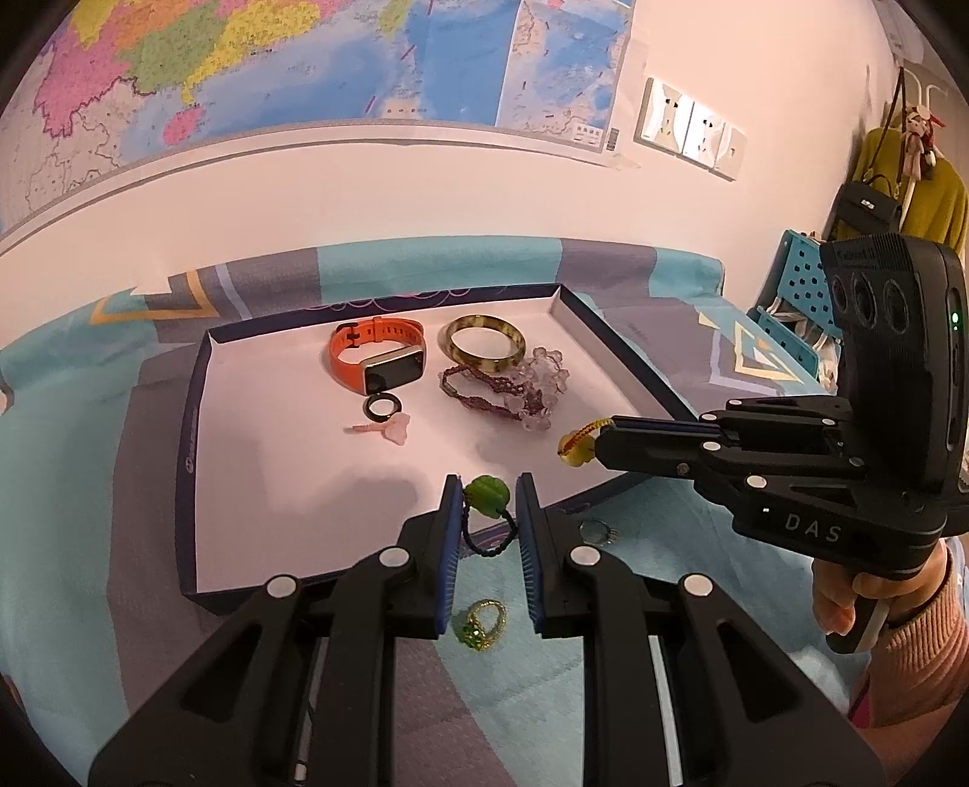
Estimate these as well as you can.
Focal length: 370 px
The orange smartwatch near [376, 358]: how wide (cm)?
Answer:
6.4
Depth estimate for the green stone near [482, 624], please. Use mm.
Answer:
143
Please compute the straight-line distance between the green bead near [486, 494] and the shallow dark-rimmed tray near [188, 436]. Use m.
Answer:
0.162
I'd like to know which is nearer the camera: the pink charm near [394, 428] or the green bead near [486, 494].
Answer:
green bead
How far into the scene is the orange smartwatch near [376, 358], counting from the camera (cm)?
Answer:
21.7
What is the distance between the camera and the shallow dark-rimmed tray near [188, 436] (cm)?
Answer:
15.1
